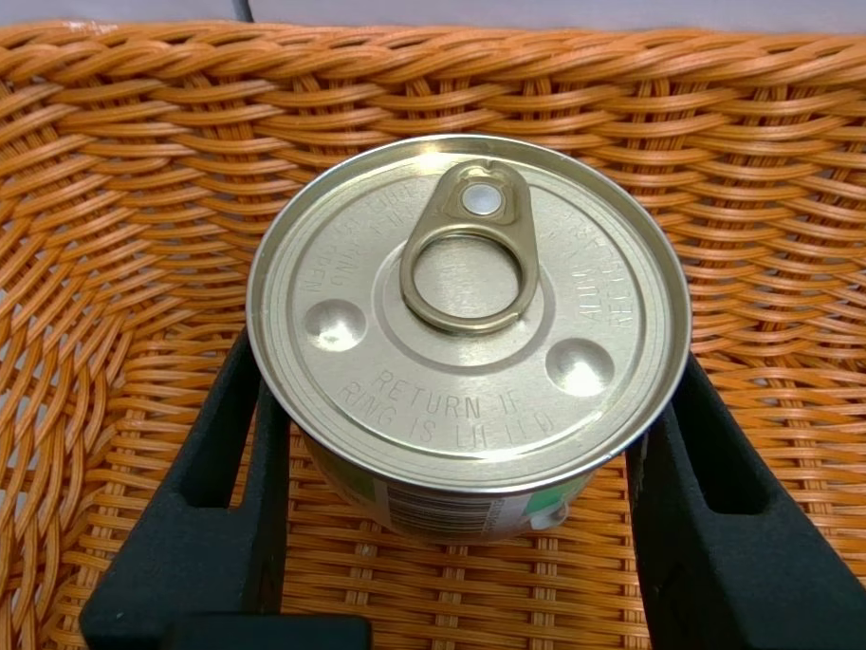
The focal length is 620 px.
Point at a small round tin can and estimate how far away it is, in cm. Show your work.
Position in the image: (468, 292)
Opposite edges: (309, 185), (610, 458)
Apparent size = √((610 − 309)² + (458 − 185)²) = 406 px
Actual size ≈ 6.6 cm
Distance from the camera = focal length × actual size / apparent size = 620 × 6.6 / 406 = 10.1 cm
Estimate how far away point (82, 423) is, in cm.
17.5
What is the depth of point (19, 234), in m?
0.16
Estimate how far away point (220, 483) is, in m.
0.10
